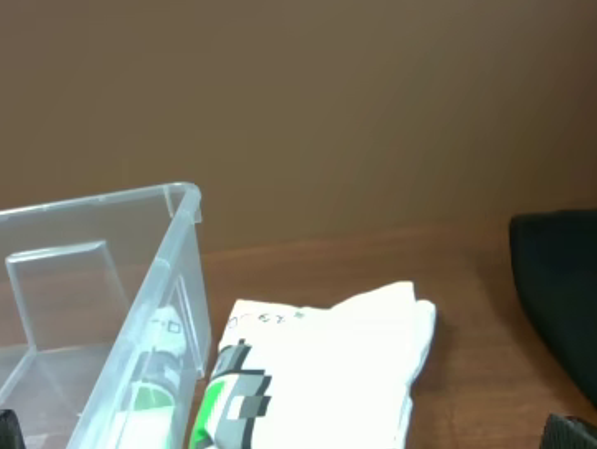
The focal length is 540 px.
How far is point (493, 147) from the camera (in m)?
0.571
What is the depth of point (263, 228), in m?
0.622
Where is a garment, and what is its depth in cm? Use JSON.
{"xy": [305, 410], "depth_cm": 32.6}
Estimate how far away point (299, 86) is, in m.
0.548
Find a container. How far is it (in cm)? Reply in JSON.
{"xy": [27, 309], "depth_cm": 48.1}
